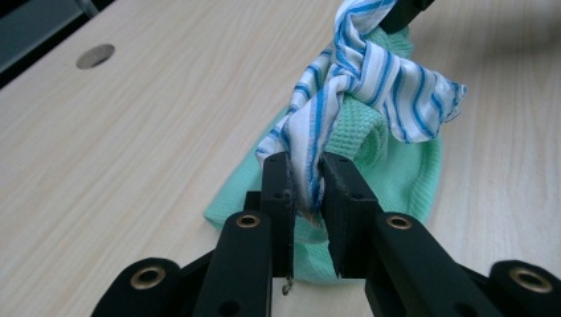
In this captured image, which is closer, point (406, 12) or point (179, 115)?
point (406, 12)

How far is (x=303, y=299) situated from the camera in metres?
0.159

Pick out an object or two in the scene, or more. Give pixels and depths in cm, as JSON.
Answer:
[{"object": "striped cloth", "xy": [369, 73], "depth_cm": 11.1}, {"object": "green cloth", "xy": [404, 172], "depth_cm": 17.6}]

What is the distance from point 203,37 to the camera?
13.07 inches

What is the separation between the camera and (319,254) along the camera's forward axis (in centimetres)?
15.4

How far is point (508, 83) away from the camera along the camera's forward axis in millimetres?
220

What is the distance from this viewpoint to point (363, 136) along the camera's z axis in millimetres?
105

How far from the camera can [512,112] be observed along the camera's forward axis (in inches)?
8.06

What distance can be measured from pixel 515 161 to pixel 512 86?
0.072 m

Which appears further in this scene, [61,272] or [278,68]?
[278,68]

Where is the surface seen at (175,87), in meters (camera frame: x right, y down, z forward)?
(-0.106, -0.071, 0.287)

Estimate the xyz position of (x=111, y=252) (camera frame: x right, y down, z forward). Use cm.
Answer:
(-11.6, 6.5, 19.5)

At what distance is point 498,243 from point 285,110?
169mm

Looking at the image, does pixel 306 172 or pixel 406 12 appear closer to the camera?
pixel 306 172

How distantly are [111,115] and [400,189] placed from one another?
0.268 m

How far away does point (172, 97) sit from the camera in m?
0.280

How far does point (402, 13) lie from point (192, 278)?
14.6 cm

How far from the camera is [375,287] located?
0.071 m
